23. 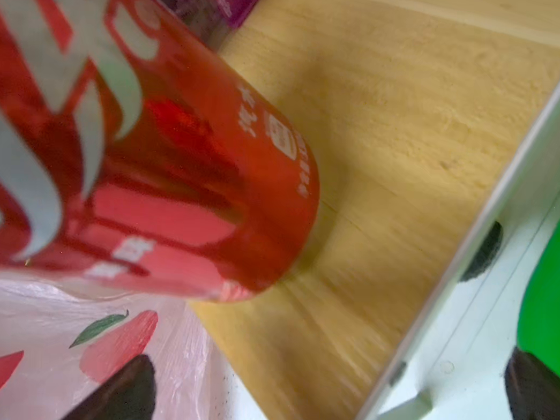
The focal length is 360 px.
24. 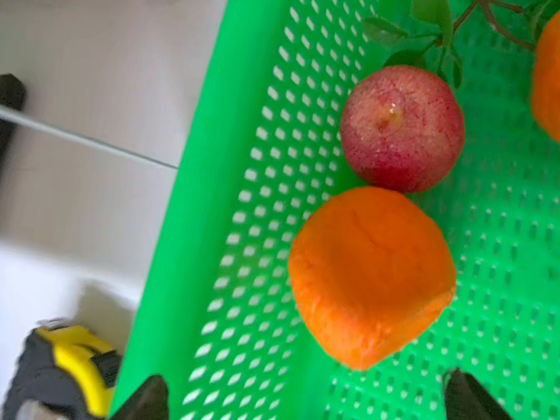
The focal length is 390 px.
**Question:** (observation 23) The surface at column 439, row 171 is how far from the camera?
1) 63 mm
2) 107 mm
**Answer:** 2

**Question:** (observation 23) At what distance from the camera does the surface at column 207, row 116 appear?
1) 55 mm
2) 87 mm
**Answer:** 2

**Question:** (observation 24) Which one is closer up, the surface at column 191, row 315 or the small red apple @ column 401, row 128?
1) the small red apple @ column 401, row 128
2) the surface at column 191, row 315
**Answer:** 2

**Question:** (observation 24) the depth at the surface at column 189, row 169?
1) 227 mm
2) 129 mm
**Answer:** 2

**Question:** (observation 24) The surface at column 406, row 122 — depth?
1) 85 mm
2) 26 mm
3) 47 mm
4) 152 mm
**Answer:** 4

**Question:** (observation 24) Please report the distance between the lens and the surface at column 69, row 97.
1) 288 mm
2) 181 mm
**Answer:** 1

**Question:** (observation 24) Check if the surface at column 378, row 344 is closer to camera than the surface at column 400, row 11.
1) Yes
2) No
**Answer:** 1

